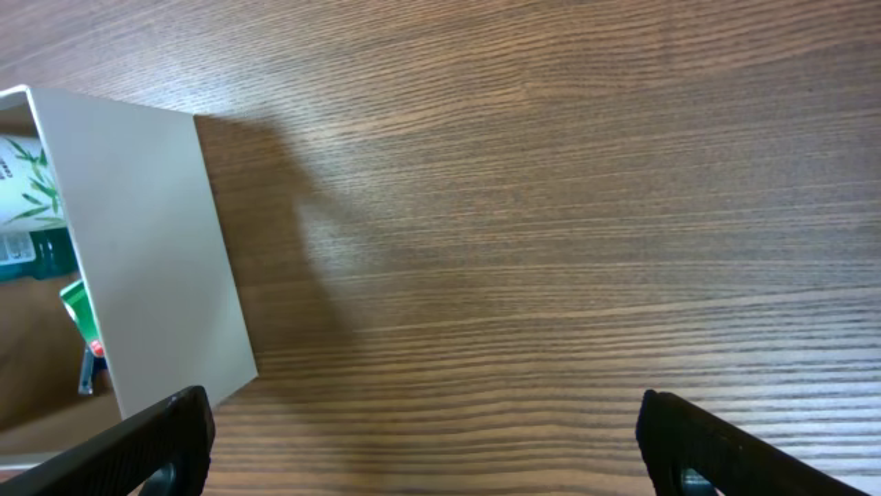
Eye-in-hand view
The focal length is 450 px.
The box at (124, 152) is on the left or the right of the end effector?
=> Looks like left.
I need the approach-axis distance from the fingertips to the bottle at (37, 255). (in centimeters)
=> 18.8 centimeters ahead.
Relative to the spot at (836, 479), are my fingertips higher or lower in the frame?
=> The fingertips are higher in the frame.
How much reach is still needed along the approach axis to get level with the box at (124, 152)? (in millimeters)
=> About 166 millimeters, forward only.
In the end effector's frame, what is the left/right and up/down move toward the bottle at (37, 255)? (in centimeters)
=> To center the bottle at (37, 255) on the tool axis, the gripper moves 26.3 centimeters to the left and 5.5 centimeters down.
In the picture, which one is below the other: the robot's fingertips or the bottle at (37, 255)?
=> In the picture, the robot's fingertips are below the bottle at (37, 255).
